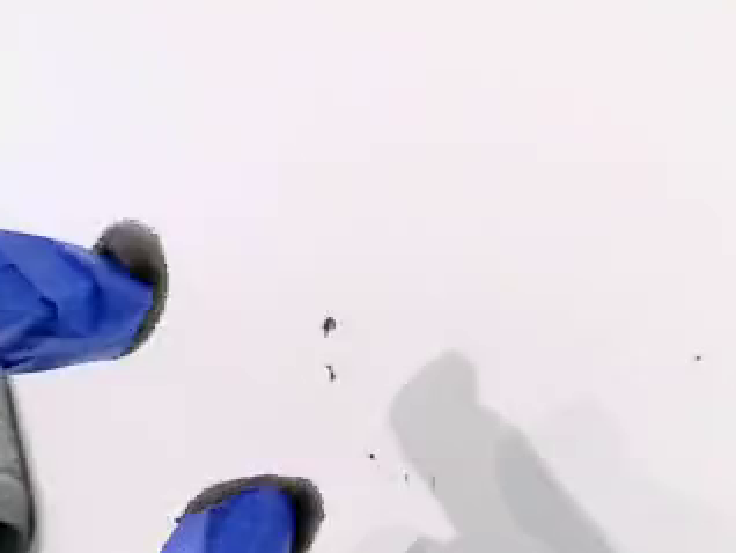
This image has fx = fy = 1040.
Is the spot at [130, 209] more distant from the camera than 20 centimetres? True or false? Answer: true
